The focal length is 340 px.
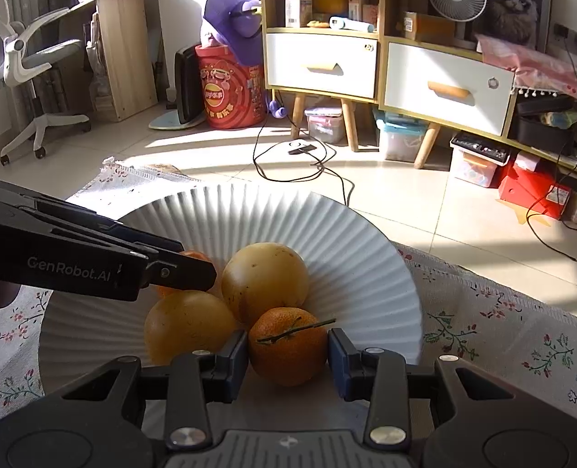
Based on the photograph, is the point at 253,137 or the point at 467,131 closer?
the point at 467,131

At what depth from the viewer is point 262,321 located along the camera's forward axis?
5.43 inches

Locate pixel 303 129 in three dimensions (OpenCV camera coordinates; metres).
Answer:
(0.053, -0.363, 1.144)

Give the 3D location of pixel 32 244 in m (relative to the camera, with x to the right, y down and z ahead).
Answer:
(-0.078, 0.002, 0.083)

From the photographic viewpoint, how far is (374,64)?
0.837 metres

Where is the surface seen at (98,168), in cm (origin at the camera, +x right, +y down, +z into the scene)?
(-69.3, -25.3, 109.2)

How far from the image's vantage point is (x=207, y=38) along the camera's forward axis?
43.61 inches

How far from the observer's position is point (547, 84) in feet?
1.998

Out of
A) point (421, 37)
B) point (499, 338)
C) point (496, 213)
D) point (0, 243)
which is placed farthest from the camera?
point (496, 213)

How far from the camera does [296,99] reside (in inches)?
41.17

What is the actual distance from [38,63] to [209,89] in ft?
2.820

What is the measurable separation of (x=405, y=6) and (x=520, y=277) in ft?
2.559

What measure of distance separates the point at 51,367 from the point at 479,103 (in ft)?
3.200

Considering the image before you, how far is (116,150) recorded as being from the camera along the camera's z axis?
1.194 metres

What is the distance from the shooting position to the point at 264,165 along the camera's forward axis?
1.007 m

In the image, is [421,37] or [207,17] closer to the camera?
[421,37]

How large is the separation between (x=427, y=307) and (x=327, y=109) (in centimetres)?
96.3

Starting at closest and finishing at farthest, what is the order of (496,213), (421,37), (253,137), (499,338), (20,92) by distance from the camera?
1. (499,338)
2. (421,37)
3. (496,213)
4. (253,137)
5. (20,92)

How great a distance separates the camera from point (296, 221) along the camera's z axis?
0.734ft

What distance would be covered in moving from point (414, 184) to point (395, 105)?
0.233 metres

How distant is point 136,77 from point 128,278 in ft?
5.705

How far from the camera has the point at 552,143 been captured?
2.216ft

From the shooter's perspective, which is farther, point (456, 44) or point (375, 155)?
point (375, 155)
